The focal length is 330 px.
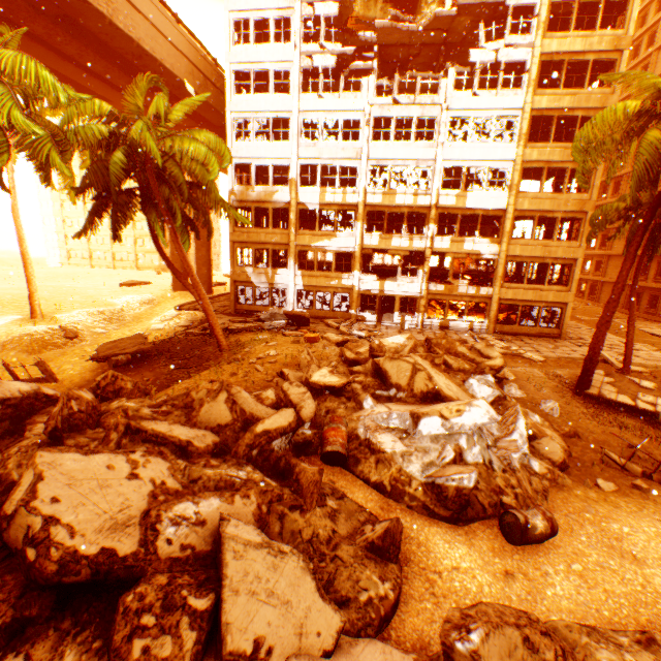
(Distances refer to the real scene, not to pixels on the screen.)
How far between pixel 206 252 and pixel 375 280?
20.2 meters

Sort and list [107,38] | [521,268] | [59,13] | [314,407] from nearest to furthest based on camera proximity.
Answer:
[314,407], [59,13], [107,38], [521,268]

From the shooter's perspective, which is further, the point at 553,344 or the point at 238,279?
the point at 238,279

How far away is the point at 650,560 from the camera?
550cm

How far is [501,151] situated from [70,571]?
26932 millimetres

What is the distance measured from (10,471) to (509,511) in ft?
26.0

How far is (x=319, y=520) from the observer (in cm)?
533

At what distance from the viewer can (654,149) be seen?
10.5m

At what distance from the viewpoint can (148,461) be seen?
199 inches

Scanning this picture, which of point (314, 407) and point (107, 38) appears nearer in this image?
point (314, 407)

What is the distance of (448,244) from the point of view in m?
23.4

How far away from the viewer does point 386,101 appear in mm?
22094

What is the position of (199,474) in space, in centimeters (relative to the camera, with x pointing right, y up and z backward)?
(-211, -232, -533)

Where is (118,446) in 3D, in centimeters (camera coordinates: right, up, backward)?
(-336, -184, -523)

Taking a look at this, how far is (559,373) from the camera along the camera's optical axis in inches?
619

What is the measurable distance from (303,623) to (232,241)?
25.5 metres

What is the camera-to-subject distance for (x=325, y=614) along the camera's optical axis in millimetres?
3709

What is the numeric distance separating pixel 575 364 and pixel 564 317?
636cm

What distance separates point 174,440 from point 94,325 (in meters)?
23.1

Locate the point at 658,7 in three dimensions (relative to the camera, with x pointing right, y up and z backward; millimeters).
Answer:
(36773, 36194, -37062)

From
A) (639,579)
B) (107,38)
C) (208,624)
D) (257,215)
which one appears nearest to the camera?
(208,624)

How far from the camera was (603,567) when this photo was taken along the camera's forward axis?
5410mm

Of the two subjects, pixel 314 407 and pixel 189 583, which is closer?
pixel 189 583
